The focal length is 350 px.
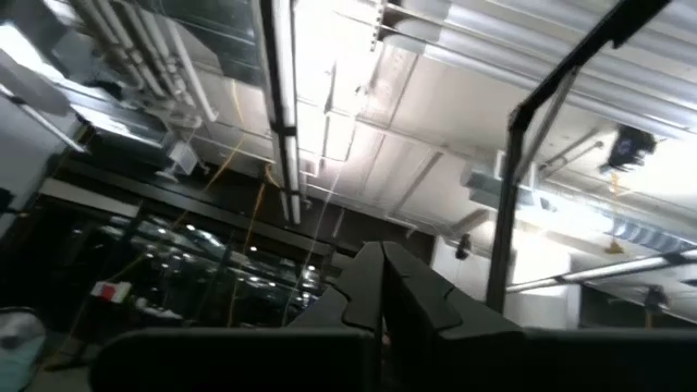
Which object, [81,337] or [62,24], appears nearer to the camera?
[62,24]

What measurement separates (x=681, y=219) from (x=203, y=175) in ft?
15.31

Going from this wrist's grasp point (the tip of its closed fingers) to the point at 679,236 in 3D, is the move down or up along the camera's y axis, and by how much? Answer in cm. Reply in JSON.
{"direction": "down", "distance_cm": 25.8}

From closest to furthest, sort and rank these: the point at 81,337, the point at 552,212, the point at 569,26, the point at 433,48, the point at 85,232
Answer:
the point at 569,26 → the point at 433,48 → the point at 552,212 → the point at 81,337 → the point at 85,232

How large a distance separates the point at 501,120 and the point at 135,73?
2.99 metres

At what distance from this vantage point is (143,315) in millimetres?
3536

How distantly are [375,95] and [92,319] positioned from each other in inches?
136.30

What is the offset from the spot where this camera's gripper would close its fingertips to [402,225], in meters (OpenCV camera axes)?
(0.625, 0.309, 4.249)

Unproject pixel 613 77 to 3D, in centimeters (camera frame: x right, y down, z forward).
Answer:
(122.7, -56.7, 162.6)

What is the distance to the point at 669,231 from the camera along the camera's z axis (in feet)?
8.49

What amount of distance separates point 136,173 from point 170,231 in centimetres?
86.3

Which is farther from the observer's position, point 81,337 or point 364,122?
point 81,337

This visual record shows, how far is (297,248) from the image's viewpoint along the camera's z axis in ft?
13.52

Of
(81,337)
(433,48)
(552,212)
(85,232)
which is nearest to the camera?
(433,48)

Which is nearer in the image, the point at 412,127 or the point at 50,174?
the point at 412,127

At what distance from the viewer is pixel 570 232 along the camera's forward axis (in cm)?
314.2

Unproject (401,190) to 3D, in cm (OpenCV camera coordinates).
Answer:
(51.8, -9.6, 363.1)

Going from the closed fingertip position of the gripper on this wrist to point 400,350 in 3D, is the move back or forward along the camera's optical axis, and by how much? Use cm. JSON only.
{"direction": "back", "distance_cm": 2.7}

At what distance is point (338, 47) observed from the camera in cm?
222.8

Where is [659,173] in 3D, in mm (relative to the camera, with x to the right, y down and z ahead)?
(2052, -171, 2317)

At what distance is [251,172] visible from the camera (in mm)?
4270

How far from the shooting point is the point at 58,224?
12.429ft

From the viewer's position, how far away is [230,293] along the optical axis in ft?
12.49

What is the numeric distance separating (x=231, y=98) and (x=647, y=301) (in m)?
4.46

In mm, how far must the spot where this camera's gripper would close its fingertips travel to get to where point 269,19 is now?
1690

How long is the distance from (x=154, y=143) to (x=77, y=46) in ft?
3.47

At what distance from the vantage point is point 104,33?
266.8 centimetres
